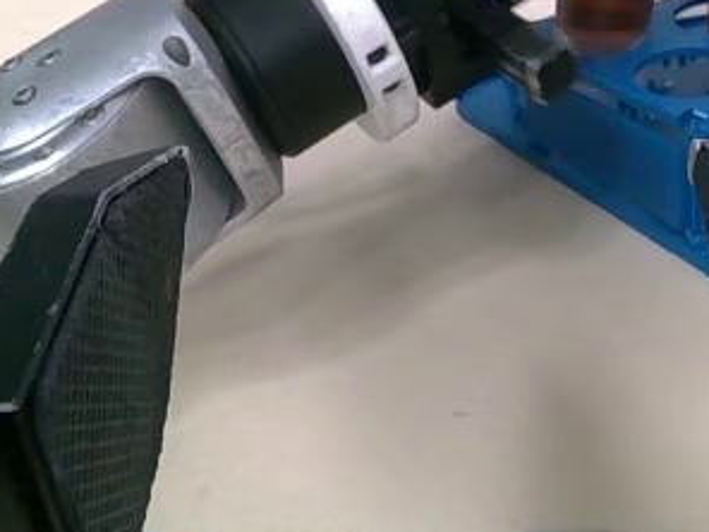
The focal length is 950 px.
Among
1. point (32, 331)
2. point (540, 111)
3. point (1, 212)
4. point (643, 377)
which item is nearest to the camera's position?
point (32, 331)

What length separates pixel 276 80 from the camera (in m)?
0.199

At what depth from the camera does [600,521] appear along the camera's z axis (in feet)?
0.631

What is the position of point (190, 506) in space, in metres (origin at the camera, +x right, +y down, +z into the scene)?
(-0.036, 0.052, 0.215)

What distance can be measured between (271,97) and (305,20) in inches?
0.70

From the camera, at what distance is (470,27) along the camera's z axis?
0.209 metres

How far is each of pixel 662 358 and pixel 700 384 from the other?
1.2 cm

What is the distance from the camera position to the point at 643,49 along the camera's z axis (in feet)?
0.831

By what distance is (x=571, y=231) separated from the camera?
26.9 cm

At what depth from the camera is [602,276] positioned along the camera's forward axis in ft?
0.821

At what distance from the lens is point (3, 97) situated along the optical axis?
192 mm

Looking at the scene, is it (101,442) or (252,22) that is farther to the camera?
(252,22)

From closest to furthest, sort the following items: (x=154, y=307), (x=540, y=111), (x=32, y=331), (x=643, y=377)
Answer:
(x=32, y=331) → (x=154, y=307) → (x=643, y=377) → (x=540, y=111)

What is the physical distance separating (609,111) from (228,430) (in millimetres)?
125

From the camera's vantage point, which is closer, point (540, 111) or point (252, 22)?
point (252, 22)

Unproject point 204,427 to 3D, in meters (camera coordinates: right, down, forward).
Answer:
(-0.035, 0.038, 0.233)

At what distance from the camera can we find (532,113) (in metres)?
0.281

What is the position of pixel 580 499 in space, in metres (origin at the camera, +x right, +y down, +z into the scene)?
(0.046, 0.047, 0.197)

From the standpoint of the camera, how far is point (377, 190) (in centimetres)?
30.2

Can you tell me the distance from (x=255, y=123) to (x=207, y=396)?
0.074 metres

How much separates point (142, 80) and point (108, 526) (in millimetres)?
128

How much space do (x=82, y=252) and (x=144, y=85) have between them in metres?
0.119

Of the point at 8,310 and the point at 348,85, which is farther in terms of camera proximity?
the point at 348,85
